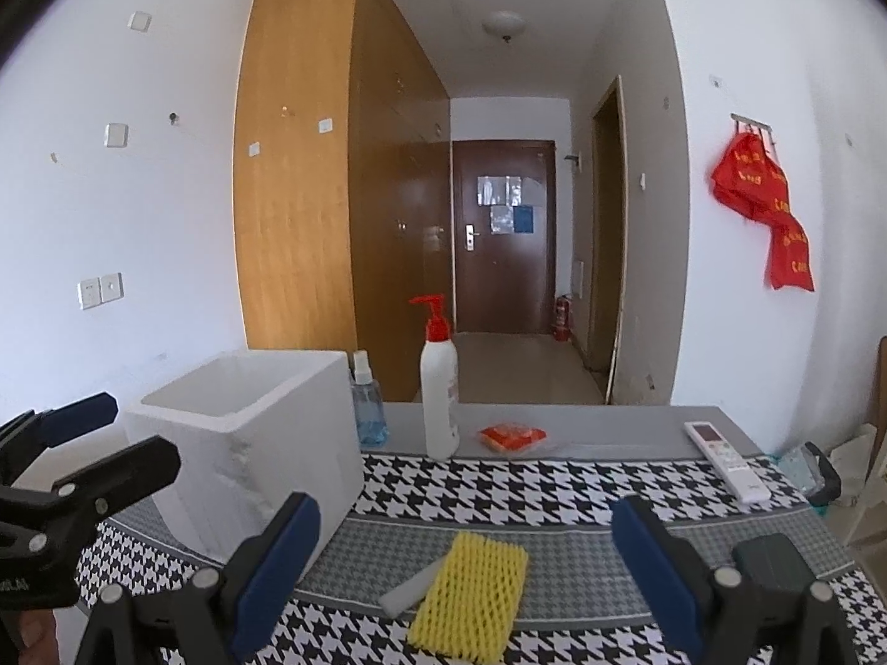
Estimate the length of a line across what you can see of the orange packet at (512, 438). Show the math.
Physical size ≈ 8.6 cm
Edges: (478, 436), (543, 440)
Size in the image = √((543 − 478)² + (440 − 436)²) = 65 px
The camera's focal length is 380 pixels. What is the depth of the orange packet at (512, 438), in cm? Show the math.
Distance from the camera = focal length × physical size ÷ size in the image = 380 × 8.6 ÷ 65 = 50.3 cm
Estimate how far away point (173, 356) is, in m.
1.13
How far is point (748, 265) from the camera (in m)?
1.10
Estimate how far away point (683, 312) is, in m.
1.22
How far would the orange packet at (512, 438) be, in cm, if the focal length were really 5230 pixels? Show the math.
Distance from the camera = focal length × physical size ÷ size in the image = 5230 × 8.6 ÷ 65 = 692.0 cm
